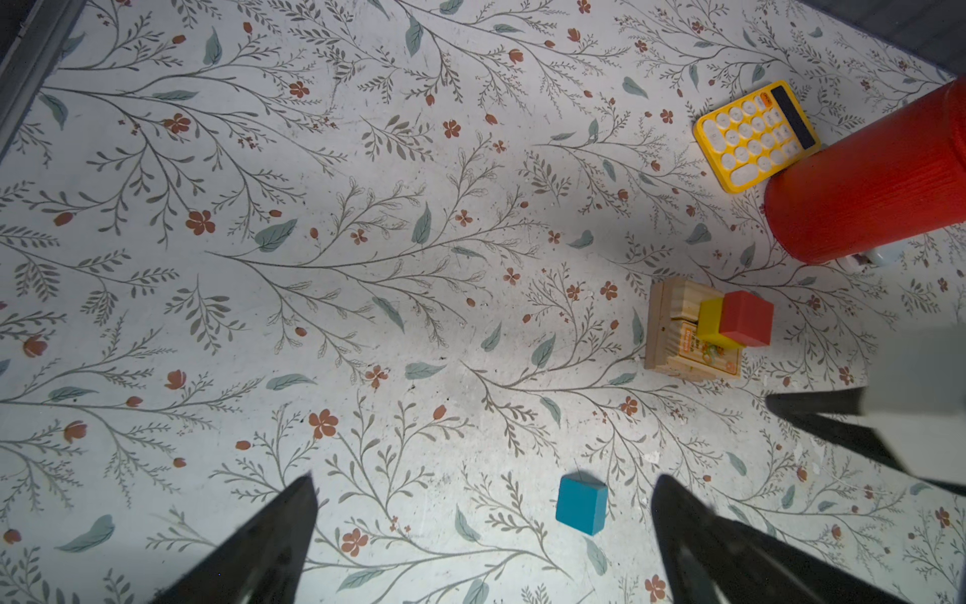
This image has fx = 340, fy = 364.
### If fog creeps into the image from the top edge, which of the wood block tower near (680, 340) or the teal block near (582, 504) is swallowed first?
The wood block tower

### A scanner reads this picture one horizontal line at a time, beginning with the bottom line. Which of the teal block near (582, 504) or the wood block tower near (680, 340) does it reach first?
The teal block

